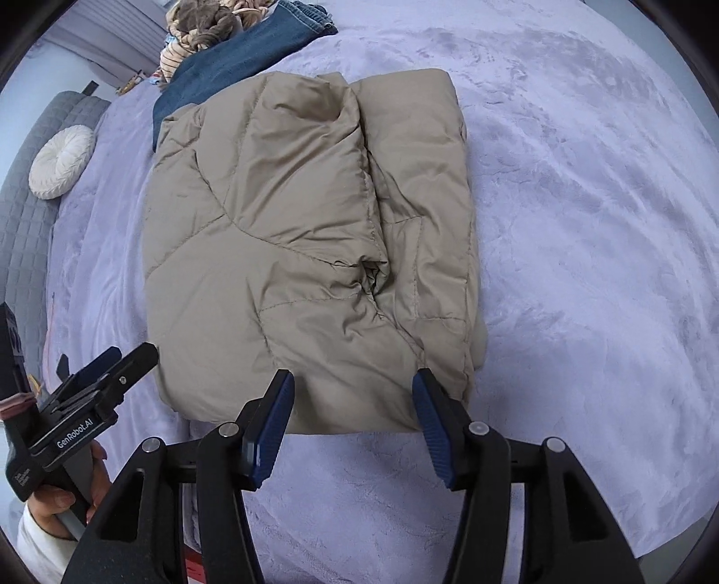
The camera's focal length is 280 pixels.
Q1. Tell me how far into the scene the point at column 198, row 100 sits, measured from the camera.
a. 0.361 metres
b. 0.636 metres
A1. a

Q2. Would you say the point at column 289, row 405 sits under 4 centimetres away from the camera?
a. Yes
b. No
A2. b

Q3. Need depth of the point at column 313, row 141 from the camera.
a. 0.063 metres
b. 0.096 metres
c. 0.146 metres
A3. c

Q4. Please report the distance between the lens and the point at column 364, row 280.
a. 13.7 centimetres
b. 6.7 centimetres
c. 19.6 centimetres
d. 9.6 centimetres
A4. a

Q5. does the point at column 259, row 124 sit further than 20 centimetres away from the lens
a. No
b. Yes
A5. a

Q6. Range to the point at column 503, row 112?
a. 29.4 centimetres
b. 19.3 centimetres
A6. b

